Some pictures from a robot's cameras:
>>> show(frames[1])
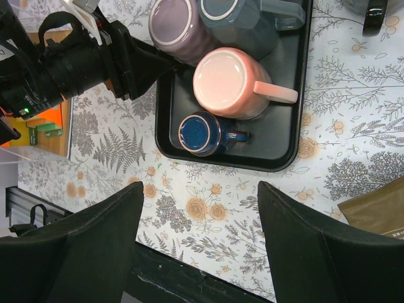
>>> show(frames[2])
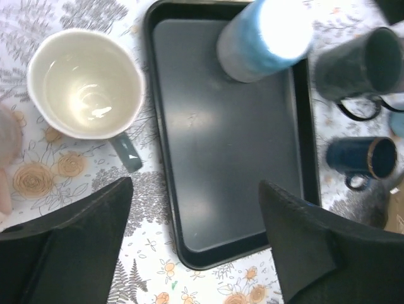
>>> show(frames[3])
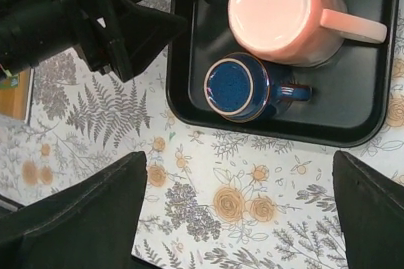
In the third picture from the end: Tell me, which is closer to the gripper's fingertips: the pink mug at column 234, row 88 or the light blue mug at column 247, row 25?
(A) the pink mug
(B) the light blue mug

A

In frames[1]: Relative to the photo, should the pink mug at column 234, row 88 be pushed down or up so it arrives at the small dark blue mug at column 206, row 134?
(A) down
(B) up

A

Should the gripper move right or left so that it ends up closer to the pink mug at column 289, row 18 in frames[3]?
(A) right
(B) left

A

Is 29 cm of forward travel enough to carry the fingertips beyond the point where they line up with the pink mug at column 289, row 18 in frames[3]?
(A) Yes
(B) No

A

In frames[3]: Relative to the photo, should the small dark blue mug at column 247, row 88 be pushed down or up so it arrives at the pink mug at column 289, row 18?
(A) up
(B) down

A

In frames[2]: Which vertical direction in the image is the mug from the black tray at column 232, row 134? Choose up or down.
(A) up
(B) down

A

